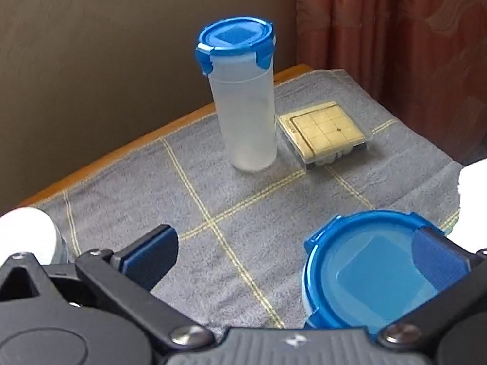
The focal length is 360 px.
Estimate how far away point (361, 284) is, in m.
0.16
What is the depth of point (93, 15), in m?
0.52
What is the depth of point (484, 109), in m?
1.05
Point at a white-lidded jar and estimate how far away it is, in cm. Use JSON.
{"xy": [25, 228], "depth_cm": 27.6}
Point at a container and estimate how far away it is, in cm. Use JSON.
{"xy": [236, 49], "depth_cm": 31.4}
